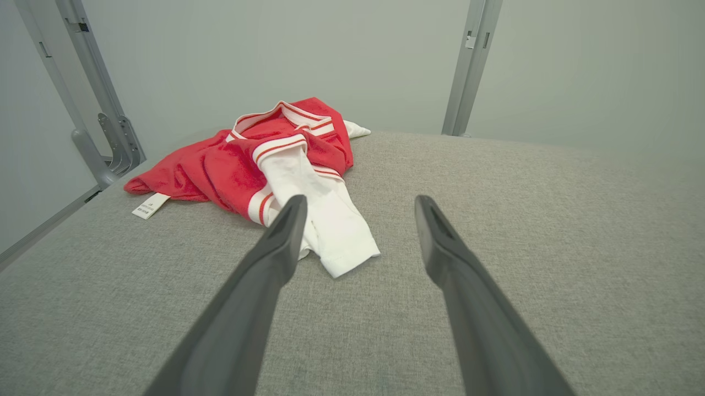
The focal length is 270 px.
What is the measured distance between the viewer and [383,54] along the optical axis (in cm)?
67.0

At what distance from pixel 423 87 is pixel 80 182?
987 millimetres

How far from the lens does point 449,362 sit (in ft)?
0.55

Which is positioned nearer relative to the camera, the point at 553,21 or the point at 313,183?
the point at 313,183

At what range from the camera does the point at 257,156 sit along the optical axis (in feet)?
0.80

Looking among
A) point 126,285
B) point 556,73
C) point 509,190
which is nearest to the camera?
point 126,285

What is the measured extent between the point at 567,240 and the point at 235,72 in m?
0.80

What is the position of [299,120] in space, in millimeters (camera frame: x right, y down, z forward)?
(-72, -96, 369)

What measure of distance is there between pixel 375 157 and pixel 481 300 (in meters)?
0.30

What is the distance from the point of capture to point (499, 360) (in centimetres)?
5.4

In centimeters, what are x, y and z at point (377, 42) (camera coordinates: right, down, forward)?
(6.2, -36.5, 65.6)

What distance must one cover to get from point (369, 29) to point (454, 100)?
0.942ft

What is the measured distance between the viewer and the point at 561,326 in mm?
182

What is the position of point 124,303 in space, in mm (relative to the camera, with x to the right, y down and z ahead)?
(-169, 85, 192)

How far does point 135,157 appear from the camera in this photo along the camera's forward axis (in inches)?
34.79

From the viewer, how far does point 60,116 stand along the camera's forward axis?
0.65 m

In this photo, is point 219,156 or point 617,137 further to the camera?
point 617,137

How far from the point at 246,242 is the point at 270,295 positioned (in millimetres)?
179

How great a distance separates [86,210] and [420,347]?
14.36 inches

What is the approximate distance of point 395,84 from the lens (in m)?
0.71

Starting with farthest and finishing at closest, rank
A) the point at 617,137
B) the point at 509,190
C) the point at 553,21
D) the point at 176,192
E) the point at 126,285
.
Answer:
the point at 617,137 → the point at 553,21 → the point at 509,190 → the point at 176,192 → the point at 126,285

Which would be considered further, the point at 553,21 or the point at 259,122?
the point at 553,21

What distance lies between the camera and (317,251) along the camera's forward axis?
21.1 centimetres
